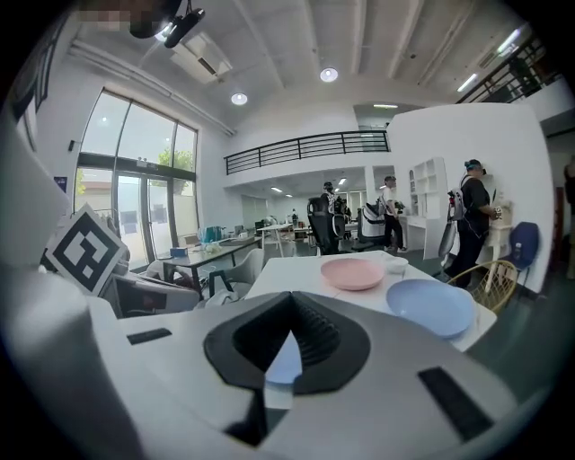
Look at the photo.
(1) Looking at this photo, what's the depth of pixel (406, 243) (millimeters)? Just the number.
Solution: 2389
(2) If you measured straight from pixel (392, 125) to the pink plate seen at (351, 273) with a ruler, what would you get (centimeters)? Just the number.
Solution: 472.2
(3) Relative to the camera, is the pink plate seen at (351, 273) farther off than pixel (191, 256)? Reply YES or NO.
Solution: NO
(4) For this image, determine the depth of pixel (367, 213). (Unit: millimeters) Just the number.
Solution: 3205
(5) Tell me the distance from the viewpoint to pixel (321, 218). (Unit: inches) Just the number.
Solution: 47.9
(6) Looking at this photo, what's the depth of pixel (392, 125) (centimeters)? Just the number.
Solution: 284.2
